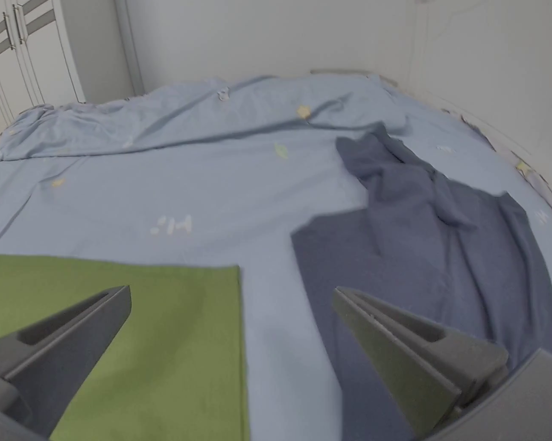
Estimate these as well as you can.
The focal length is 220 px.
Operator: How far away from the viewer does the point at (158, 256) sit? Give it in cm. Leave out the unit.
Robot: 21.4
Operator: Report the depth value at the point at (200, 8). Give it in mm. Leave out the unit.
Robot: 851
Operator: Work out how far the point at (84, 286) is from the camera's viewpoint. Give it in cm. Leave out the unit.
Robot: 16.3
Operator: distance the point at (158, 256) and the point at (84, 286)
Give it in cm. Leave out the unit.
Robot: 8.2
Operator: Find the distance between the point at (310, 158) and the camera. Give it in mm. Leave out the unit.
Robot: 368
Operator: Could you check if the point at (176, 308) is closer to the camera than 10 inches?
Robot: yes
